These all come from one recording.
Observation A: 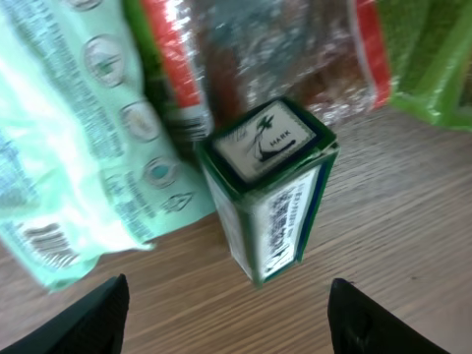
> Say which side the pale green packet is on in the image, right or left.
left
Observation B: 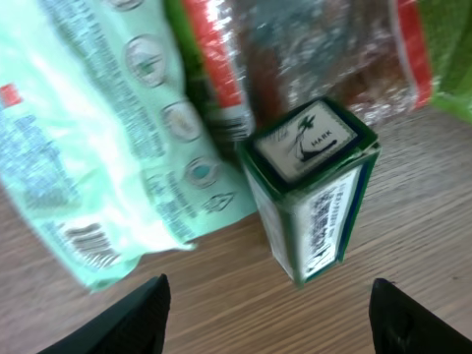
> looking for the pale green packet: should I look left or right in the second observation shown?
left
